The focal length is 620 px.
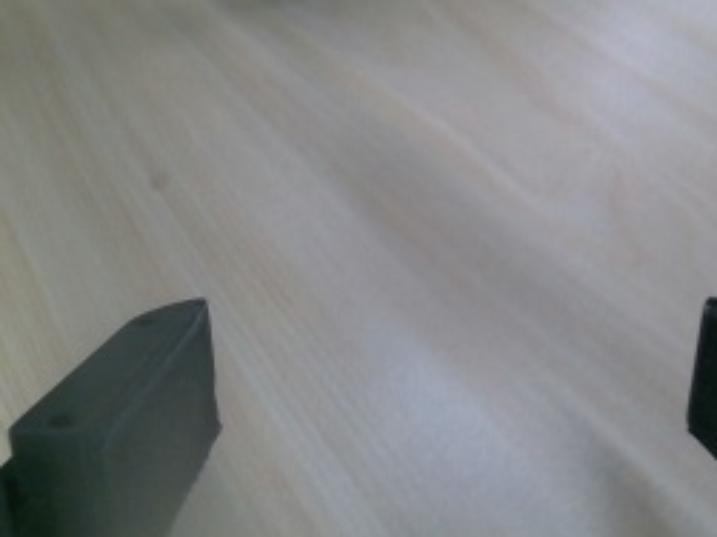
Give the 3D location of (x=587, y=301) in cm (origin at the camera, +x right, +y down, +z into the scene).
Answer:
(5.5, 0.8, 14.7)

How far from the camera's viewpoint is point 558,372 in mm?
137

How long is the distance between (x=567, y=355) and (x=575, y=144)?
0.070 metres

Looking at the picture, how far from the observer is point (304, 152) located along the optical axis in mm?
191

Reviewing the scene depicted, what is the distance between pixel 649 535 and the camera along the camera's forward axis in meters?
0.114

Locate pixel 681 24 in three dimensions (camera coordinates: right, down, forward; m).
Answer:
(0.108, -0.082, 0.204)

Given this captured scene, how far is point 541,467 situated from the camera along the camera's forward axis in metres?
0.125

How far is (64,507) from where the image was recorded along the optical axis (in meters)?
0.063

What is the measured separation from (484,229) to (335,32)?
0.105 meters

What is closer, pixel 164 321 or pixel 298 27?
pixel 164 321

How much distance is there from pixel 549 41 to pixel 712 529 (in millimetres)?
158

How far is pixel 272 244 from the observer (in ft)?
0.562

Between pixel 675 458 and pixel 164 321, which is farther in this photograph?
pixel 675 458

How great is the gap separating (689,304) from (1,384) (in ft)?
0.551

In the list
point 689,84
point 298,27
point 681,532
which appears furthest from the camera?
point 298,27

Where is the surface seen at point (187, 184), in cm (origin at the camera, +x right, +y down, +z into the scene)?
(-5.1, -2.5, 19.0)

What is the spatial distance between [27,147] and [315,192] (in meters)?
0.102

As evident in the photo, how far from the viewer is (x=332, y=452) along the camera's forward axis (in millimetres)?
134

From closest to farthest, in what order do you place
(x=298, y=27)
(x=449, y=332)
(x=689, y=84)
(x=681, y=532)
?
(x=681, y=532)
(x=449, y=332)
(x=689, y=84)
(x=298, y=27)

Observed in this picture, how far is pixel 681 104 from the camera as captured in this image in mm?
182

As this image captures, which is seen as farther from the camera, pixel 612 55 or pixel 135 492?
pixel 612 55

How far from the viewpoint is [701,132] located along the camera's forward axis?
0.174 meters

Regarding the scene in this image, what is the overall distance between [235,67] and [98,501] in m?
0.185
